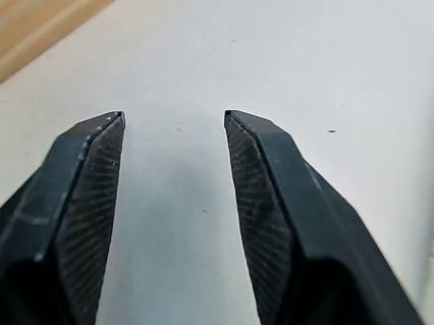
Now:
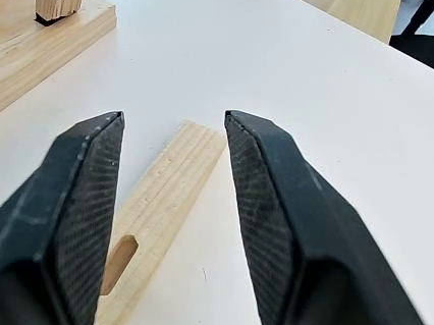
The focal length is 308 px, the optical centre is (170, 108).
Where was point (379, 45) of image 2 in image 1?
out of view
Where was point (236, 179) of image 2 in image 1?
on the gripper
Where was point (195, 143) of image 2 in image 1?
out of view
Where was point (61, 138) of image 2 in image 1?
on the gripper
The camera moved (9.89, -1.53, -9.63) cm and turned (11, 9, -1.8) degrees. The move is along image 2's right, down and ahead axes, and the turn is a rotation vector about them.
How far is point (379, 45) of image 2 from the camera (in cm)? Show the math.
Match in image 1: out of view, so can't triangulate
Estimated depth: about 40.8 cm
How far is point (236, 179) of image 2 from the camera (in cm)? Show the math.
Match in image 1: it moves with the camera, so can't triangulate
Estimated depth: about 8.8 cm
